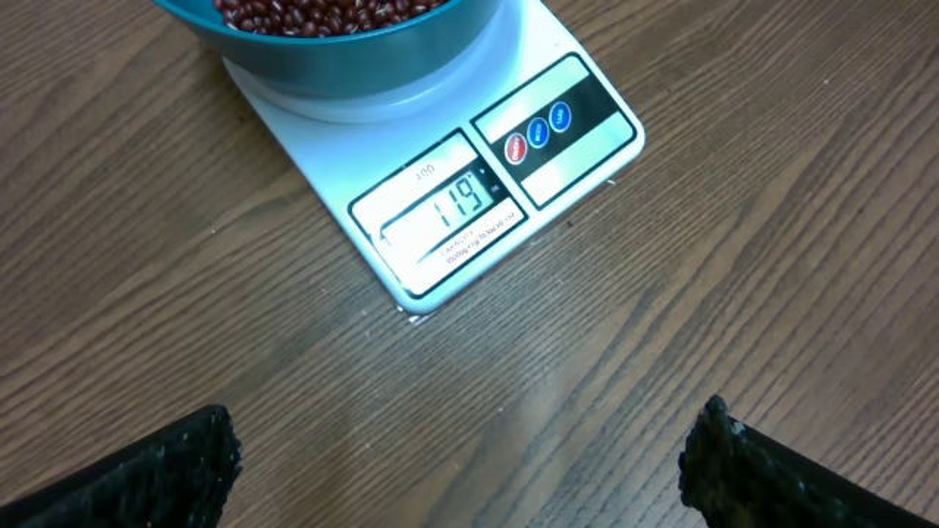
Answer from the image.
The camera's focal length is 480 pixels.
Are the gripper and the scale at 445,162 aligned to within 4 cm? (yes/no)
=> Yes.
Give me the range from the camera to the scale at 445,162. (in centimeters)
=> Around 22.9 cm.
